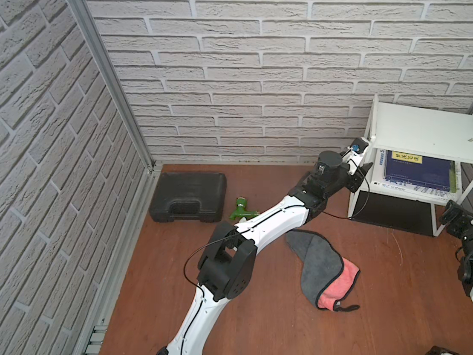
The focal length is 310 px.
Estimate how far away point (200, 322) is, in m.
0.609
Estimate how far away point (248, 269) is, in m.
0.569
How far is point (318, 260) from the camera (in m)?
0.942
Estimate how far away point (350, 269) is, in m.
0.936
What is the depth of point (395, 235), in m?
1.027
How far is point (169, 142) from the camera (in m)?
1.195
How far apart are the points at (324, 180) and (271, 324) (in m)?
0.426
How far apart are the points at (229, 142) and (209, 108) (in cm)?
15.9
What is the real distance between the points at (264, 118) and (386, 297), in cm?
71.2
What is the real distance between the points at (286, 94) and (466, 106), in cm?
62.2
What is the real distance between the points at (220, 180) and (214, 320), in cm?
55.8
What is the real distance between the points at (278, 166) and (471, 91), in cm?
71.5
